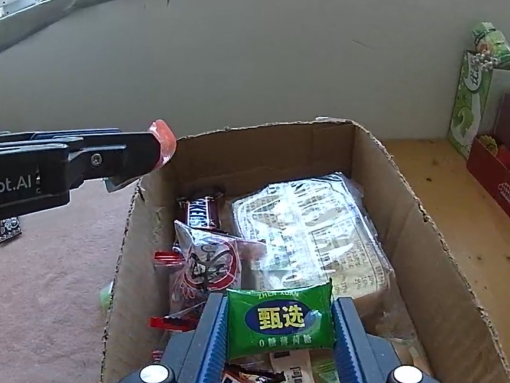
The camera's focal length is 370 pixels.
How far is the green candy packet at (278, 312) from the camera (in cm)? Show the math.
Physical span: about 1.9 cm
Endpoints: (277, 290), (282, 349)
Apparent span = sqrt((282 - 277)^2 + (349 - 290)^2) = 59 px
Depth = focal length * physical span / apparent span = 370 * 1.9 / 59 = 11.9 cm
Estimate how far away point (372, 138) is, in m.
0.26
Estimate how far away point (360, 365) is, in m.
0.08
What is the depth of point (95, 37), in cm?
60.6
